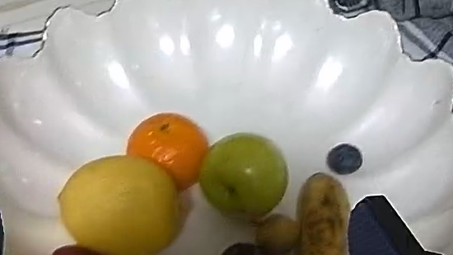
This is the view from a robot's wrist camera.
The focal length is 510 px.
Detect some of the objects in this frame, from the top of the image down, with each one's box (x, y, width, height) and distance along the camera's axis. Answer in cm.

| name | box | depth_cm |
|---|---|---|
| orange fruit | [127, 113, 82, 77] | 28.5 |
| green apple | [198, 134, 90, 87] | 26.1 |

